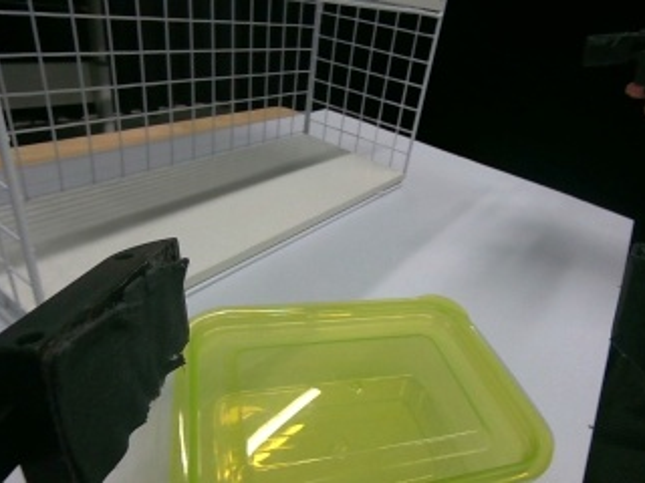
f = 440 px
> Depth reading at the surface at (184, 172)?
43.2 centimeters
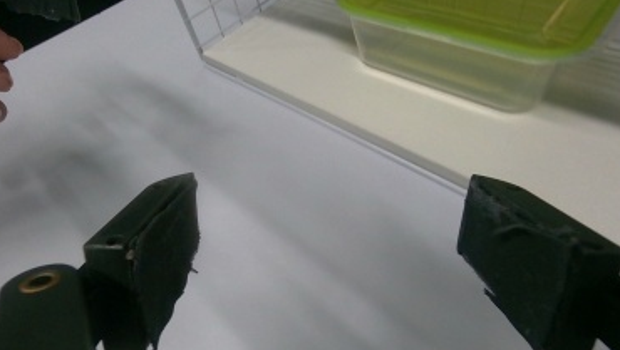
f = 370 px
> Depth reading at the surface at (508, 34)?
19.9 centimeters
